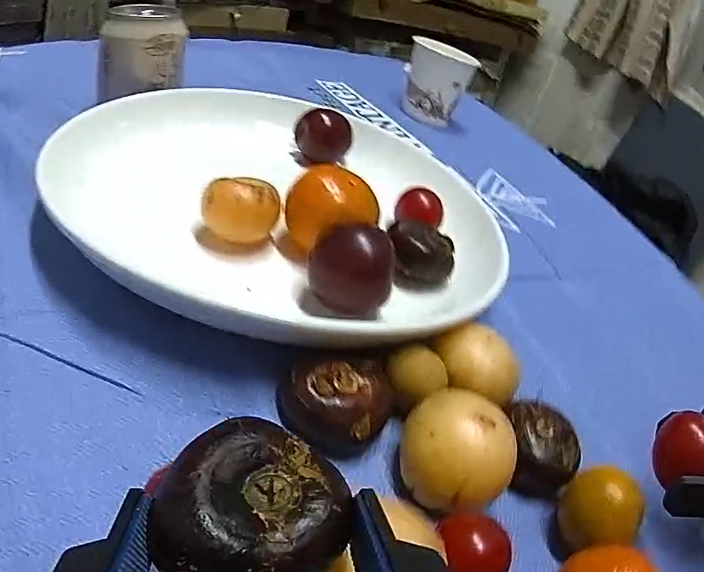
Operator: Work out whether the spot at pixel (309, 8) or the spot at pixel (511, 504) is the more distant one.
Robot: The spot at pixel (309, 8)
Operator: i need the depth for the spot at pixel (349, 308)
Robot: 21.5 cm
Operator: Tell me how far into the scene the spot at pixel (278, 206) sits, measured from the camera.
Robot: 25.0 cm
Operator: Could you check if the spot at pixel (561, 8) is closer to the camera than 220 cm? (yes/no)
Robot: Yes
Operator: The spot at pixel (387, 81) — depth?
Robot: 63.3 cm
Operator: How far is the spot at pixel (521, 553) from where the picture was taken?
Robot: 17.6 cm
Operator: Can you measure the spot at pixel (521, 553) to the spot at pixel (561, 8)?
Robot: 184.9 cm
